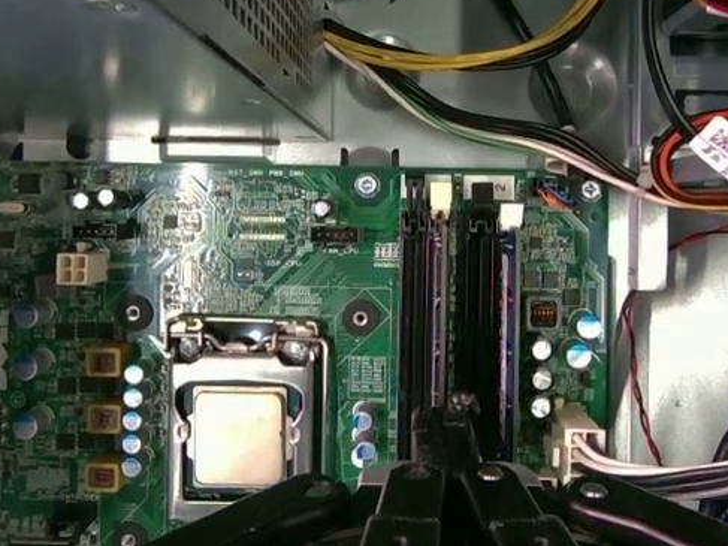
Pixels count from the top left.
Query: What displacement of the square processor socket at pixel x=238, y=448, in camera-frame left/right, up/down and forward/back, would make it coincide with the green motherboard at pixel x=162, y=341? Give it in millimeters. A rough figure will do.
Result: left by 27, up by 32, forward by 6
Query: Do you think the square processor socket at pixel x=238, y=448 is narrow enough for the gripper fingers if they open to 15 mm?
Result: No.
